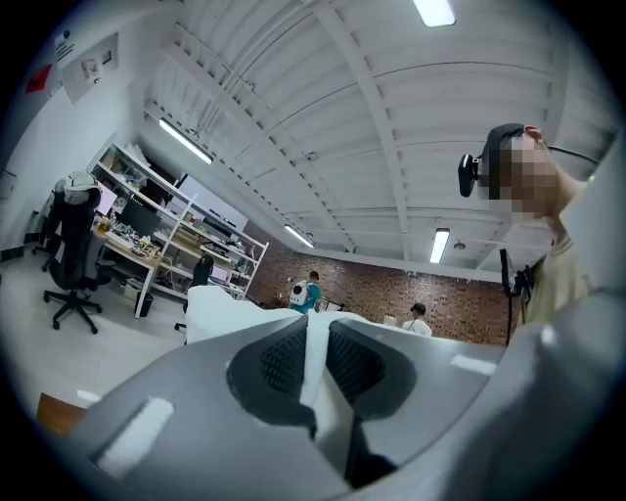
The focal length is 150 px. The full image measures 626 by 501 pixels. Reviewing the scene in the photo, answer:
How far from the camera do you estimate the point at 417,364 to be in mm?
57

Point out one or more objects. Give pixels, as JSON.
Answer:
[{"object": "brick wall", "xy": [381, 289]}]
